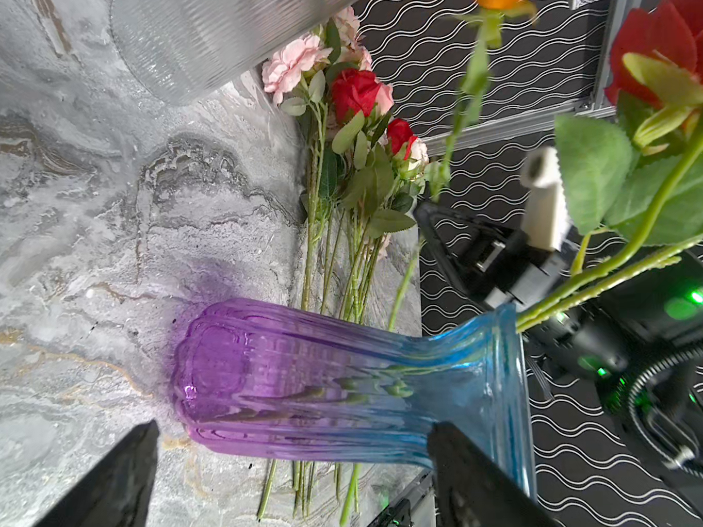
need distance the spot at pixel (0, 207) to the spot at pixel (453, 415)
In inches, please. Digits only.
9.9
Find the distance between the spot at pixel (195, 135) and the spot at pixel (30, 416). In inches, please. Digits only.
8.4
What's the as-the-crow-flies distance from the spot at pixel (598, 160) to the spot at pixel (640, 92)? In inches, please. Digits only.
1.6
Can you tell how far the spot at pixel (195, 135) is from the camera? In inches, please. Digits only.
10.8
